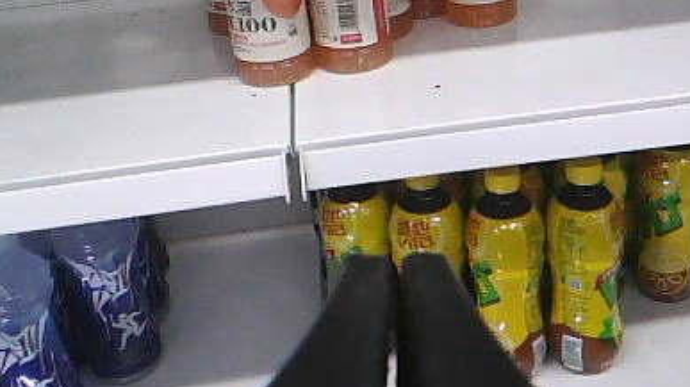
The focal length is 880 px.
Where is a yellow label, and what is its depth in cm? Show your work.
Location: (507, 247)
Endpoints: (473, 279), (541, 279)
Size in pixels = 541 − 473 = 68 px
True size ≈ 5.8 cm
Depth = focal length × true size / size in pixels = 880 × 5.8 / 68 = 75.1 cm
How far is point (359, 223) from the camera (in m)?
0.78
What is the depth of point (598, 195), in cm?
73.9
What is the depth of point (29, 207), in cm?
59.4
